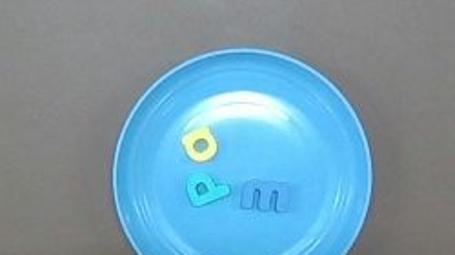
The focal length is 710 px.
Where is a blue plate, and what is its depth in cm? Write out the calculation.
Location: (242, 157)
Edges: (113, 177), (370, 177)
Apparent size = 370 - 113 = 257 px
Physical size ≈ 19.8 cm
Distance = focal length * physical size / apparent size = 710 * 19.8 / 257 = 54.7 cm
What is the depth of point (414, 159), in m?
0.567
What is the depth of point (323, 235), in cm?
55.9
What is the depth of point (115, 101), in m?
0.558
